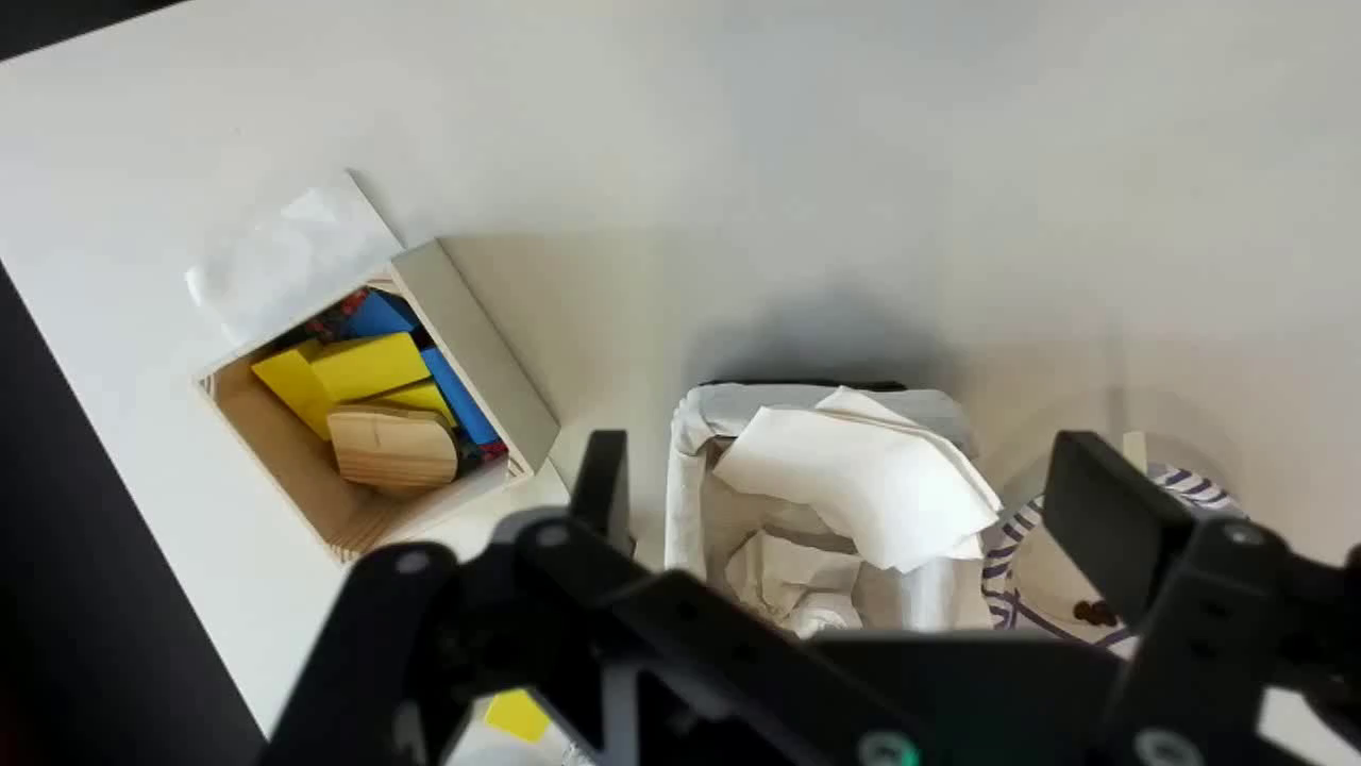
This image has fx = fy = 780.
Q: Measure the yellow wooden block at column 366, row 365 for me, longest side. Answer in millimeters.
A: About 58 mm.
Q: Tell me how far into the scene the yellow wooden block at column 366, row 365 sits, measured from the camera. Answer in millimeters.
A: About 429 mm.
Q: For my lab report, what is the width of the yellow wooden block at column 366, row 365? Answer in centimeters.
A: About 3.2 cm.
